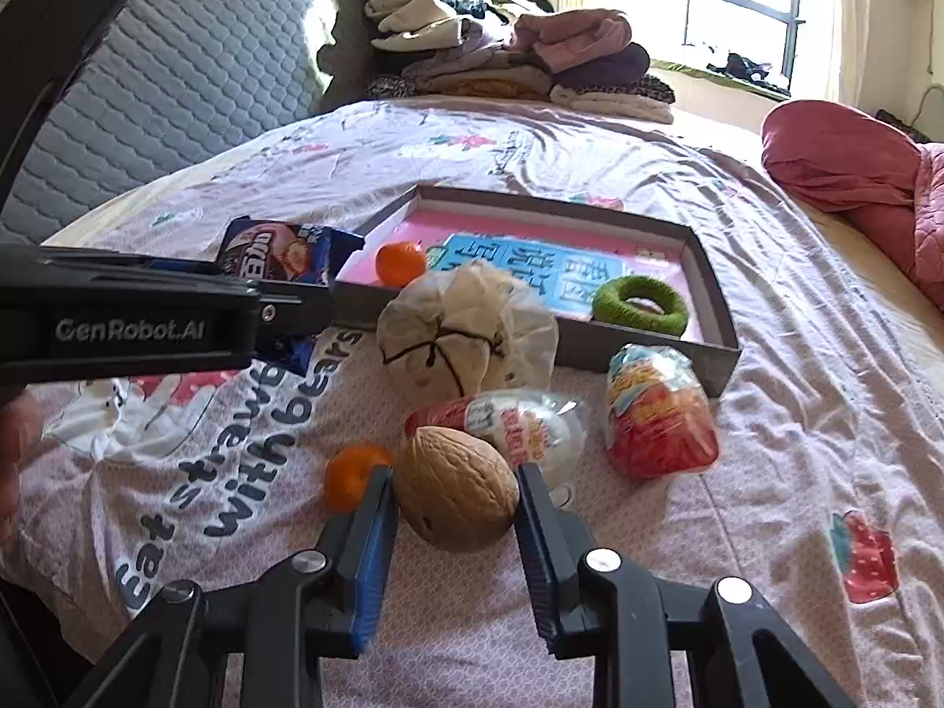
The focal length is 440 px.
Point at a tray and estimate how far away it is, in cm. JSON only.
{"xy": [713, 285], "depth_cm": 30.8}
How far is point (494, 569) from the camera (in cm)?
17.6
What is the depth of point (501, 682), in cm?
13.3
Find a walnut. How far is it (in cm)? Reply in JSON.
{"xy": [454, 486], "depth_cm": 9.7}
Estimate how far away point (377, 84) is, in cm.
123.3
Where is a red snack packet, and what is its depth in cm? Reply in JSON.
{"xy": [656, 410], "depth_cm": 18.4}
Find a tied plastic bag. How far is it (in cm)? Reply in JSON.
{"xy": [469, 328], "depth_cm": 21.8}
